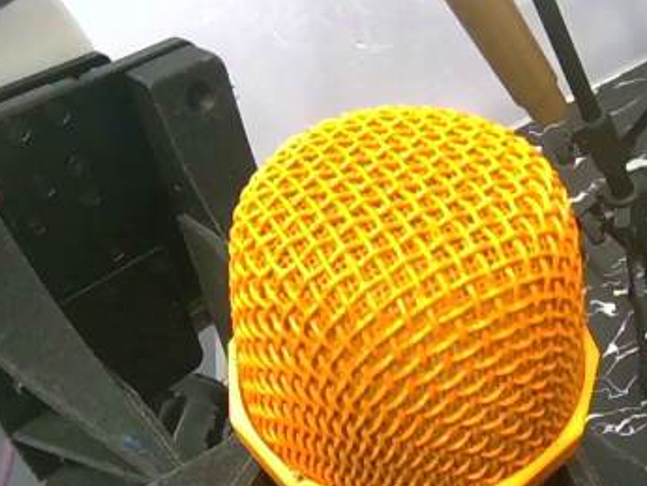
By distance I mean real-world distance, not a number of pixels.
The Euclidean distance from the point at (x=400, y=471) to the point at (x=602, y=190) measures 16 inches.
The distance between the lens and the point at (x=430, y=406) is 3 inches.
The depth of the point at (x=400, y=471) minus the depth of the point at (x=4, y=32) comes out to -4 inches.
